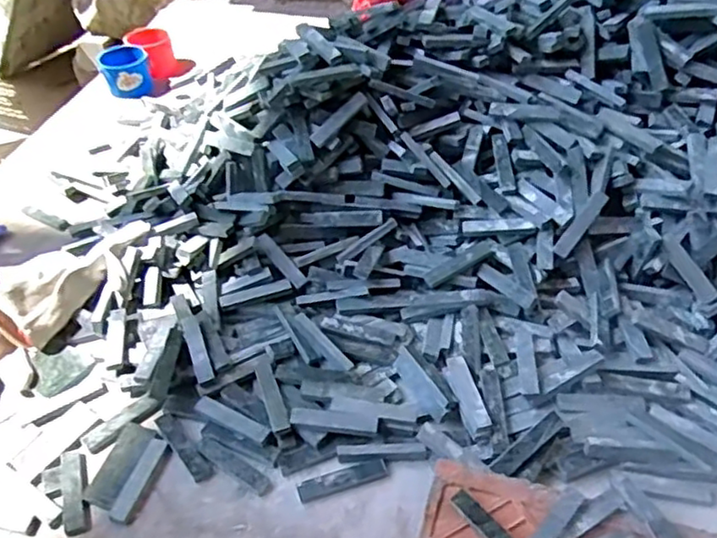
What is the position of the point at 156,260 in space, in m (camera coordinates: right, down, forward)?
(-0.174, -0.008, 0.566)

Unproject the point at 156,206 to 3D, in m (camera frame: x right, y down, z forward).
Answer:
(-0.187, -0.058, 0.609)

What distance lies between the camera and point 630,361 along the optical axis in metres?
0.494

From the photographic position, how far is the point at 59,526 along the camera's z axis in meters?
0.430

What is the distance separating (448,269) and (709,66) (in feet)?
0.941

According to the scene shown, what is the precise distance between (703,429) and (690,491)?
0.147 feet

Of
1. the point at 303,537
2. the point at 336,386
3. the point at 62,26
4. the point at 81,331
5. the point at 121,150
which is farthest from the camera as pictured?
the point at 62,26

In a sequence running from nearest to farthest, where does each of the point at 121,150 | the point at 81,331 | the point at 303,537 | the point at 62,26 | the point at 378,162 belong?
the point at 303,537
the point at 81,331
the point at 378,162
the point at 121,150
the point at 62,26

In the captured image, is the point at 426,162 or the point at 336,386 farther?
the point at 426,162

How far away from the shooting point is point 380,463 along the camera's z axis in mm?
463

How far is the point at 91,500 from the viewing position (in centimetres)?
44.2

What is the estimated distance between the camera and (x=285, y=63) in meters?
0.600

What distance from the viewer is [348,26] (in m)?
0.609

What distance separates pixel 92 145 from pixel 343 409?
471 mm

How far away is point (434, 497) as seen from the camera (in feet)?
1.419

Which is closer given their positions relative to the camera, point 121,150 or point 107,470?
point 107,470

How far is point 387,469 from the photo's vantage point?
0.462m

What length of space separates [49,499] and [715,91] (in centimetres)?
61.4

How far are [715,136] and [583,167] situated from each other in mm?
116

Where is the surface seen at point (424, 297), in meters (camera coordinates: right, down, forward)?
(0.056, 0.024, 0.552)

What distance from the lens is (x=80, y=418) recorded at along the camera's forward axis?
48.9cm

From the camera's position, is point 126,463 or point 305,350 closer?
point 126,463

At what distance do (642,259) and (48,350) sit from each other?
1.604 ft
